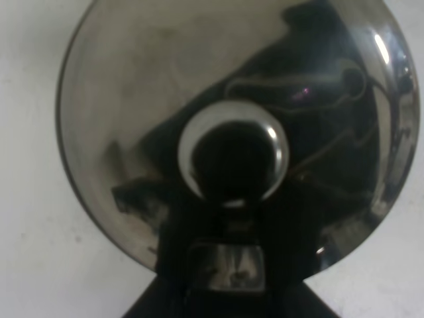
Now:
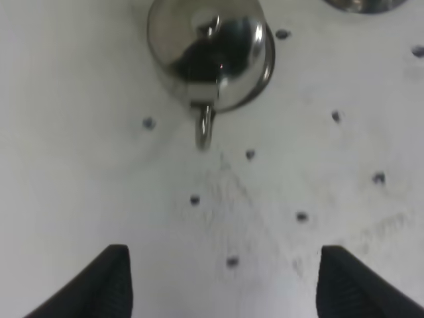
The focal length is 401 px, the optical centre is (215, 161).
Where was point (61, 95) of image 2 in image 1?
out of view
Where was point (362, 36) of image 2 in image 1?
out of view
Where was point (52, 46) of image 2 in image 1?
out of view
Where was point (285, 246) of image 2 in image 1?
out of view
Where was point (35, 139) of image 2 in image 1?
out of view
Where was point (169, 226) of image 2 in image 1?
out of view
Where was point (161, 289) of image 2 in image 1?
out of view
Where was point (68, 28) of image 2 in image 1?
out of view
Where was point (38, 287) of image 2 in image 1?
out of view
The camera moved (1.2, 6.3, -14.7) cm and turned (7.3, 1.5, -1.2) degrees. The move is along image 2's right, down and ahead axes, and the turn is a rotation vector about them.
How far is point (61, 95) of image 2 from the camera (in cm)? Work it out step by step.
Same point in image 1: out of view, so can't triangulate
Depth by eye ≈ 35.5 cm
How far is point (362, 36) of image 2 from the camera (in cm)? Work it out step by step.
Same point in image 1: out of view, so can't triangulate
Depth by eye ≈ 33.8 cm
